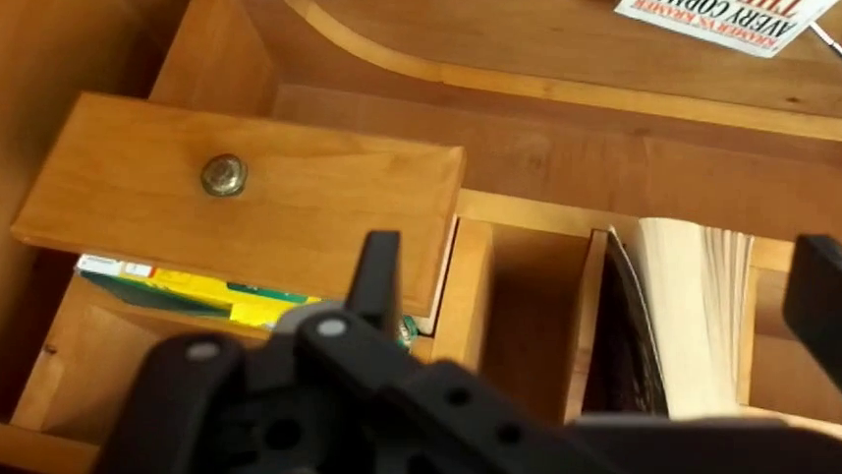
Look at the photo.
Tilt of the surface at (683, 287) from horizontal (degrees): 89 degrees
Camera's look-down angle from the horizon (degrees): 18 degrees
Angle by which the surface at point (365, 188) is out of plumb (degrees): 0 degrees
